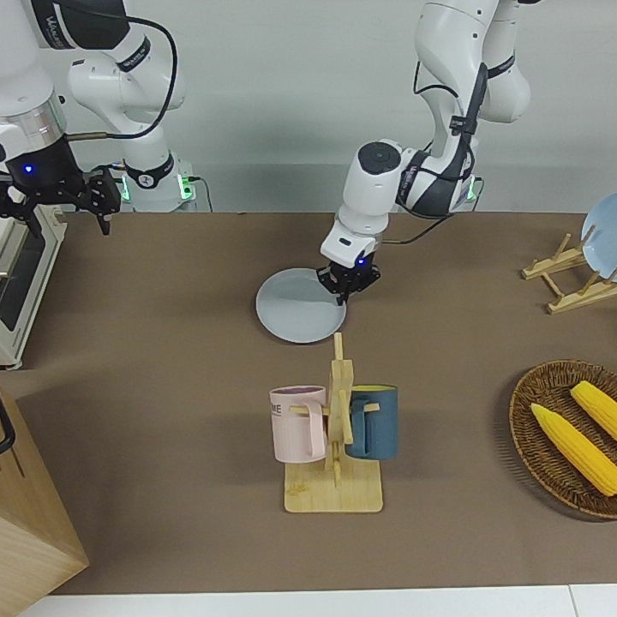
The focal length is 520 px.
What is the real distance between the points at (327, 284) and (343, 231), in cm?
14.7
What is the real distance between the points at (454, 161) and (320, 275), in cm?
31.8
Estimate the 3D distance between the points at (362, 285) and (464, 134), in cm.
34.3
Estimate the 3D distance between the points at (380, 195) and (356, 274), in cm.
21.1
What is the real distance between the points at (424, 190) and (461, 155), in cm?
8.1
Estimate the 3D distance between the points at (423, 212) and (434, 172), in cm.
7.0
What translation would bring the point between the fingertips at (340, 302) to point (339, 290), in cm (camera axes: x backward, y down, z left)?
5.1, -2.3, 0.5
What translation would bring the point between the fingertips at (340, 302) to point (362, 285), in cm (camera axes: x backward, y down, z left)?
4.5, -3.2, -4.2
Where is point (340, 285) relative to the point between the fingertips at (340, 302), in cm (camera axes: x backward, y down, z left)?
6.6, -3.1, 0.4
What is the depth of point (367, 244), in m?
0.905
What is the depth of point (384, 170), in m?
0.814
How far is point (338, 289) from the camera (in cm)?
105.1
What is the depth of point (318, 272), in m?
1.022
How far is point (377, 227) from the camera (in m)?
0.896
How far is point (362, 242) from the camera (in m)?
0.903
